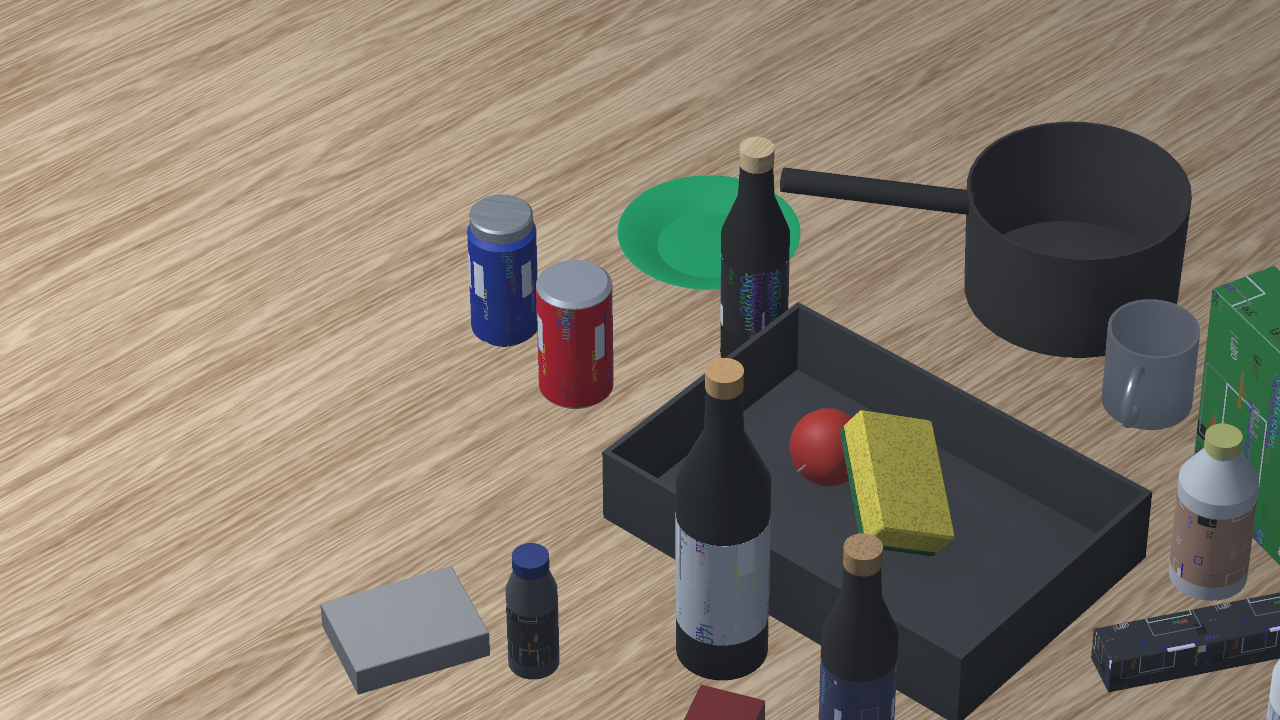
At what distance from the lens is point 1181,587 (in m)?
3.388

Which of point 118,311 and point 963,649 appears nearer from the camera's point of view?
point 963,649

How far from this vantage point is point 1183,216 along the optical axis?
358.8 centimetres

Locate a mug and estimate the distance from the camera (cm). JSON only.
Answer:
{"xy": [1150, 364], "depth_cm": 349.8}

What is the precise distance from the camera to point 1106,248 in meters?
3.731

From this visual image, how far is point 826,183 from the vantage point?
11.793 feet

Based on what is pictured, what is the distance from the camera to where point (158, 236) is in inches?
148.04

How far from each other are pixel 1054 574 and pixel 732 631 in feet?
0.874

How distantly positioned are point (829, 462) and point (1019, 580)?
191 mm

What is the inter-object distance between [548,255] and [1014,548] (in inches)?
22.26

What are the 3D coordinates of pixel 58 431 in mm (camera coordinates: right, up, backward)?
(-509, -63, -3554)

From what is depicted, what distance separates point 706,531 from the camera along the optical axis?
321.1 centimetres

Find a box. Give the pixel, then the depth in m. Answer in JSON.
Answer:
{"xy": [405, 630], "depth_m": 3.323}

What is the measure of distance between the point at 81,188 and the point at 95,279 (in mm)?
138

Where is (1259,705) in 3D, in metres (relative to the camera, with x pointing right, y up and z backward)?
(0.502, -0.280, -3.289)

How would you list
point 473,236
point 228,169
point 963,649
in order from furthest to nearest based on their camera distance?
point 228,169
point 473,236
point 963,649

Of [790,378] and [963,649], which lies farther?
[790,378]

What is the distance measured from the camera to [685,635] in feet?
10.836

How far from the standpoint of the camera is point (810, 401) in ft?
11.723
